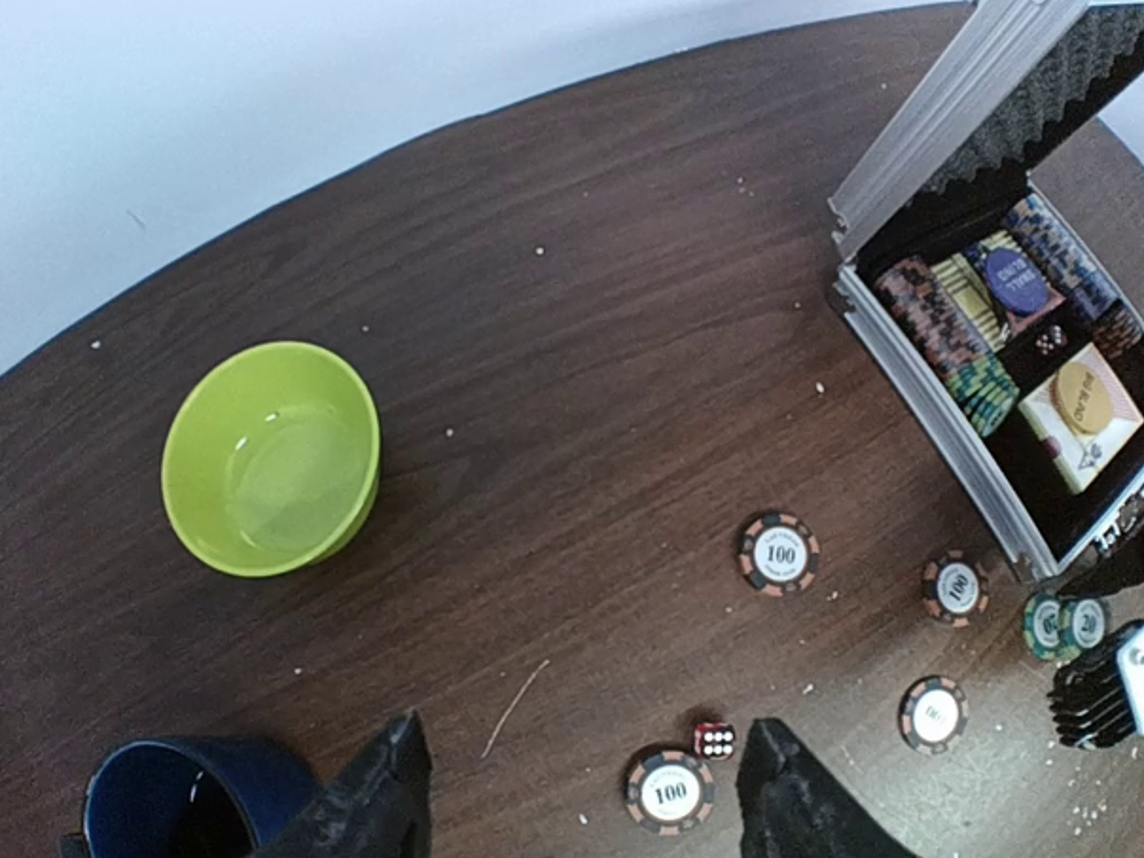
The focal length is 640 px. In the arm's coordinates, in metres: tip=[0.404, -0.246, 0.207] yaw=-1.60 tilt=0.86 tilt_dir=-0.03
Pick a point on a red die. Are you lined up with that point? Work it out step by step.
Red die: at (715, 735)
Going straight down, the gripper lands at: (586, 720)
Gap right in the picture ≈ 0.058 m
Gap up in the picture ≈ -0.008 m
Picture right, in the arm's axes = (cos(yaw), sin(yaw)) = (cos(-1.60), sin(-1.60)) = (-0.029, -1.000)
Picture up, in the arm's axes = (-sin(yaw), cos(yaw)) = (1.000, -0.029)
Move = gap right · picture right + gap up · picture up = 0.058 · (-0.029, -1.000) + (-0.008) · (1.000, -0.029) = (-0.010, -0.058) m
Target = tip + move = (0.404, -0.246) + (-0.010, -0.058) = (0.394, -0.304) m
Length of the move = √((-0.010)² + (-0.058)²) = 0.059 m
Lined up (within 0.02 m)? 0.059 ≥ 0.02, so no
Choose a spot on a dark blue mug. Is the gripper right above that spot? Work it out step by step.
Dark blue mug: at (167, 796)
Going straight down, the gripper lands at: (586, 720)
Gap right in the picture ≈ -0.190 m
Gap up in the picture ≈ -0.056 m
Picture right, in the arm's axes = (cos(yaw), sin(yaw)) = (cos(-1.60), sin(-1.60)) = (-0.029, -1.000)
Picture up, in the arm's axes = (-sin(yaw), cos(yaw)) = (1.000, -0.029)
Move = gap right · picture right + gap up · picture up = -0.190 · (-0.029, -1.000) + (-0.056) · (1.000, -0.029) = (-0.050, 0.192) m
Target = tip + move = (0.404, -0.246) + (-0.050, 0.192) = (0.354, -0.054) m
Length of the move = √((-0.050)² + 0.192²) = 0.198 m
Lined up (within 0.02 m)? 0.198 ≥ 0.02, so no
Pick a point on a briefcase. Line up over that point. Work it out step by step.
Briefcase: at (1012, 345)
Going straight down, the gripper lands at: (586, 720)
Gap right in the picture ≈ 0.264 m
Gap up in the picture ≈ 0.192 m
Picture right, in the arm's axes = (cos(yaw), sin(yaw)) = (cos(-1.60), sin(-1.60)) = (-0.029, -1.000)
Picture up, in the arm's axes = (-sin(yaw), cos(yaw)) = (1.000, -0.029)
Move = gap right · picture right + gap up · picture up = 0.264 · (-0.029, -1.000) + 0.192 · (1.000, -0.029) = (0.184, -0.270) m
Target = tip + move = (0.404, -0.246) + (0.184, -0.270) = (0.588, -0.516) m
Length of the move = √(0.184² + (-0.270)²) = 0.327 m
Lined up already (within 0.02 m)? 0.327 ≥ 0.02, so no
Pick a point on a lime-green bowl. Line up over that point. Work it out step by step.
Lime-green bowl: at (271, 446)
Going straight down, the gripper lands at: (586, 720)
Gap right in the picture ≈ -0.164 m
Gap up in the picture ≈ 0.127 m
Picture right, in the arm's axes = (cos(yaw), sin(yaw)) = (cos(-1.60), sin(-1.60)) = (-0.029, -1.000)
Picture up, in the arm's axes = (-sin(yaw), cos(yaw)) = (1.000, -0.029)
Move = gap right · picture right + gap up · picture up = -0.164 · (-0.029, -1.000) + 0.127 · (1.000, -0.029) = (0.132, 0.160) m
Target = tip + move = (0.404, -0.246) + (0.132, 0.160) = (0.536, -0.086) m
Length of the move = √(0.132² + 0.160²) = 0.207 m
Lined up already (within 0.02 m)? 0.207 ≥ 0.02, so no
